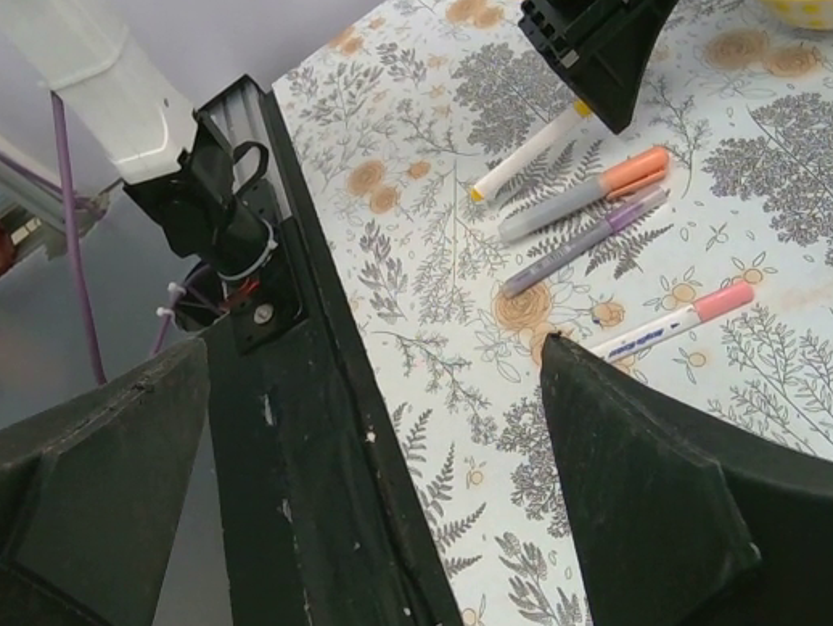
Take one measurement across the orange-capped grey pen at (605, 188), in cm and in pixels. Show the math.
Actual size ≈ 11.7 cm
Edges: (501, 239), (668, 158)
Apparent size = √((668 − 501)² + (239 − 158)²) = 186 px
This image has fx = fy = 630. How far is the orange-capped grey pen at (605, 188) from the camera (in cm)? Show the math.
Distance = focal length × actual size / apparent size = 630 × 11.7 / 186 = 39.6 cm
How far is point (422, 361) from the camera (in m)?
0.43
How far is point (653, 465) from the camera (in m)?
0.09
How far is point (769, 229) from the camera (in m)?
0.36
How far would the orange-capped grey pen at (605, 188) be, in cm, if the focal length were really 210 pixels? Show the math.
Distance = focal length × actual size / apparent size = 210 × 11.7 / 186 = 13.2 cm
